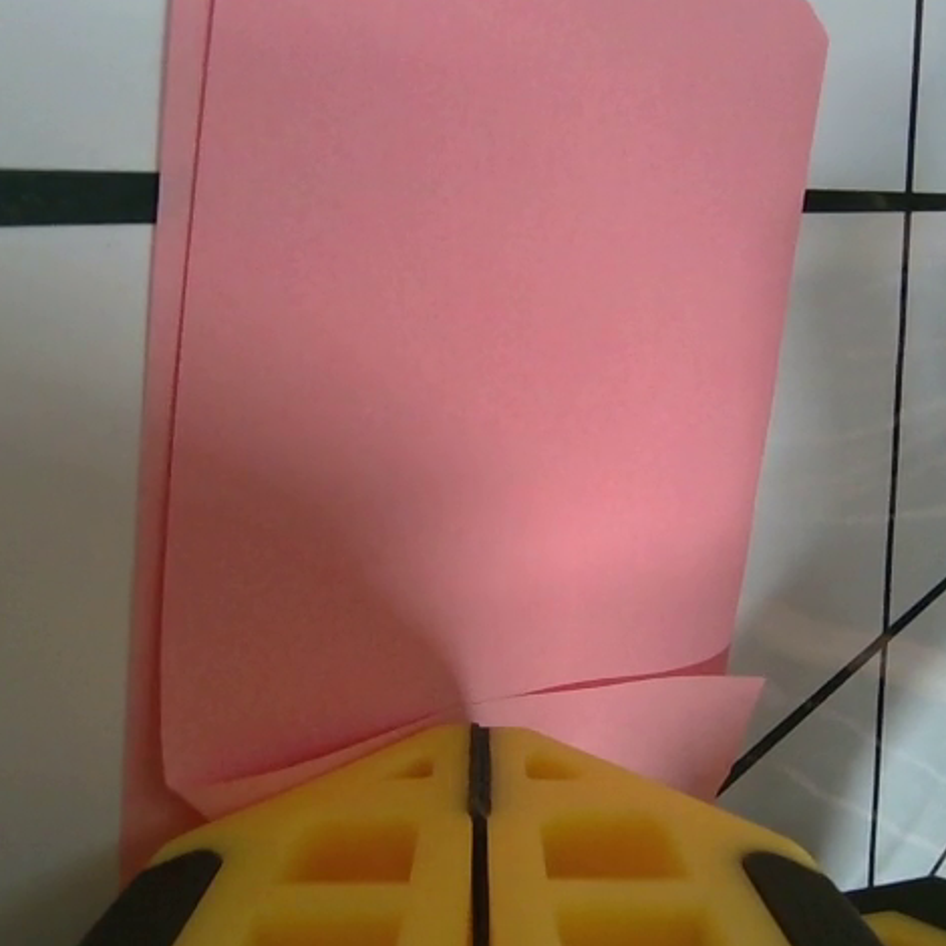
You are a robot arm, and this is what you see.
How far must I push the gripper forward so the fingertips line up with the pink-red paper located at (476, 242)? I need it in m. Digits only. 0.021
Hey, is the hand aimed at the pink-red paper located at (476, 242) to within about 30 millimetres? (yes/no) no
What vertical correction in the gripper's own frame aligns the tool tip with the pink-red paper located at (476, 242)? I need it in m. up by 0.056
